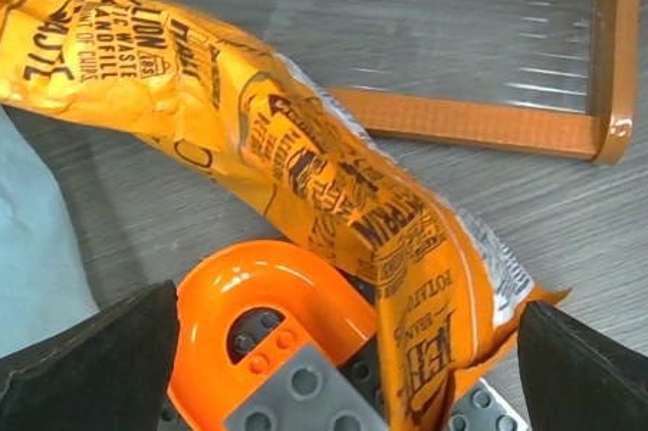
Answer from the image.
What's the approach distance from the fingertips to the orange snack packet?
91 mm
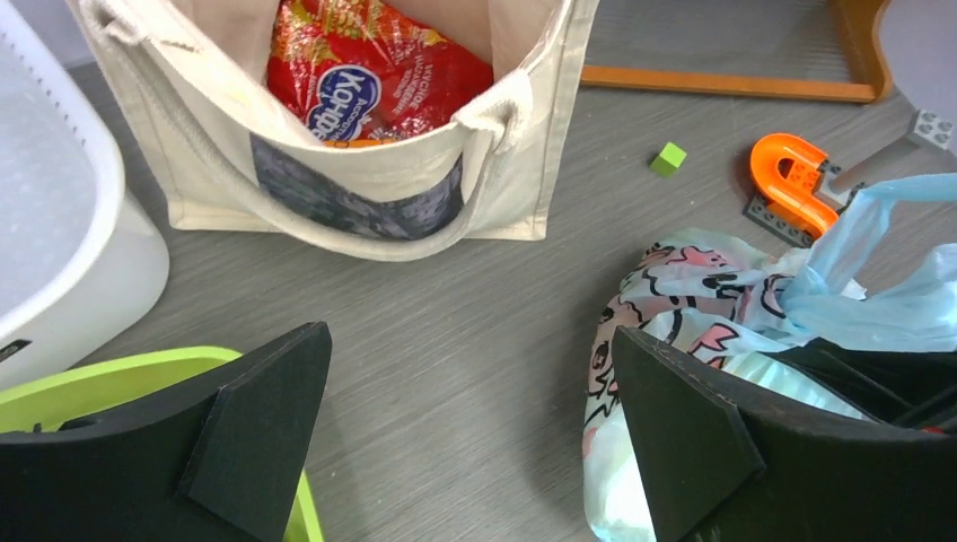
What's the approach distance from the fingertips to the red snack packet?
347 mm
